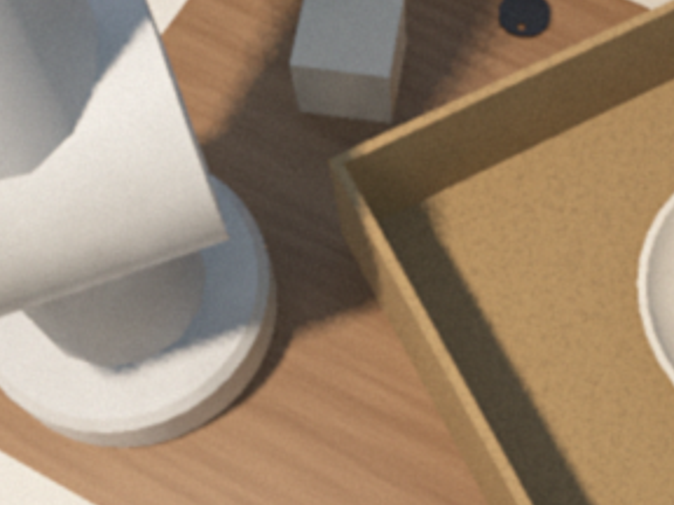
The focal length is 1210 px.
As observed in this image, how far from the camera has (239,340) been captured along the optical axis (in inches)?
19.05

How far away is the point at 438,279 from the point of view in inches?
20.50

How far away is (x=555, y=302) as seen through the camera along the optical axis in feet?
1.684

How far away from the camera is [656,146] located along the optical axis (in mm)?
536

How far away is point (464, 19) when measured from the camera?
570mm

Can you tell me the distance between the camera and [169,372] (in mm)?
481

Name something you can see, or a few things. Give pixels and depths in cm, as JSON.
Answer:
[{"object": "key", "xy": [525, 3], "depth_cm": 56.7}, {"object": "block", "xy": [349, 52], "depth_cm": 51.8}]
